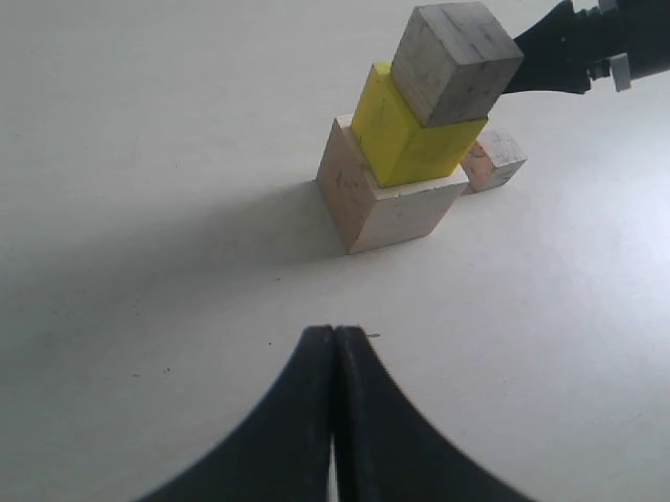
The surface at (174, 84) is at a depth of 47.6 centimetres.
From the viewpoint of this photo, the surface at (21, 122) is 41.9 centimetres away.
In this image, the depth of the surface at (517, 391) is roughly 38.9 centimetres.
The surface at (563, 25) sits 29.1 centimetres from the camera.
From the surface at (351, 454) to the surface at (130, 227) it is 35.4 centimetres.
